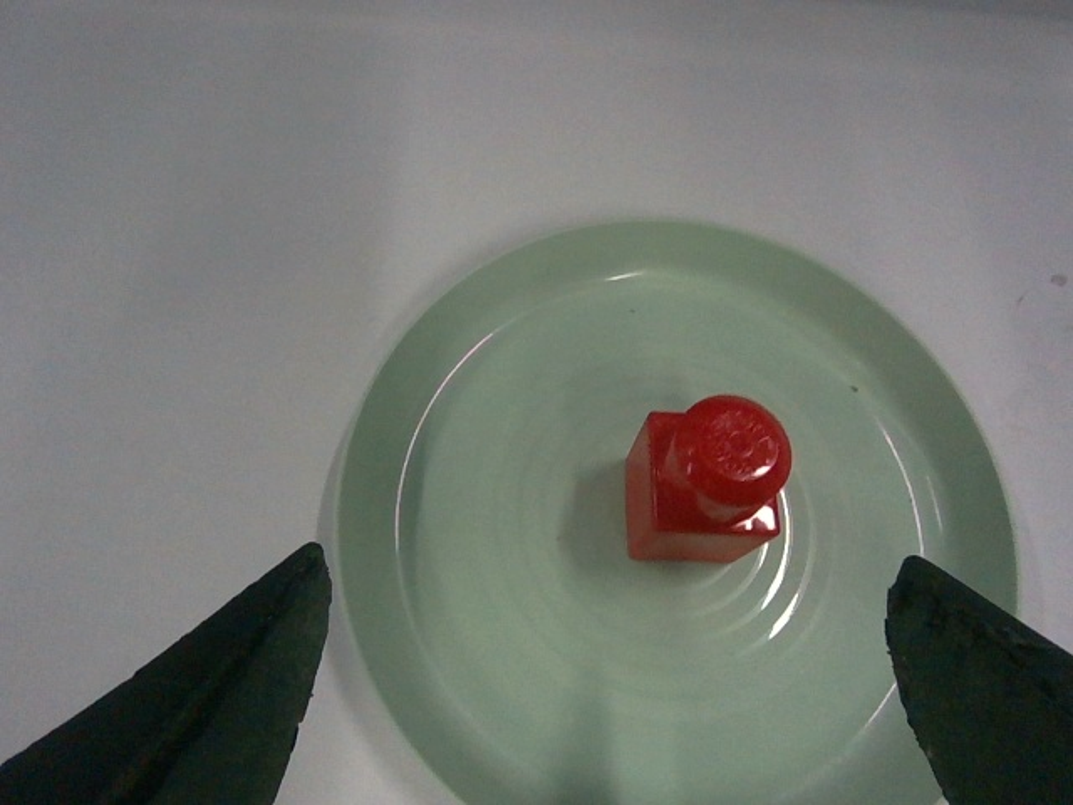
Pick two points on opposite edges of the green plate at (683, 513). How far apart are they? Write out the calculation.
Actual size: about 18.9 cm
Endpoints: (339, 513), (1008, 513)
Size in pixels = 1008 - 339 = 669 px
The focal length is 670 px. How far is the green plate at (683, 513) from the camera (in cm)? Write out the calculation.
Distance = focal length * actual size / size in pixels = 670 * 18.9 / 669 = 18.9 cm
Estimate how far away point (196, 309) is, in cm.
22.2
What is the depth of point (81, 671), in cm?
17.6
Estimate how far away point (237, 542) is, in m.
0.190
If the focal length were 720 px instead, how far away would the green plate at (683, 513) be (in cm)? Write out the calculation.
Distance = focal length * actual size / size in pixels = 720 * 18.9 / 669 = 20.3 cm
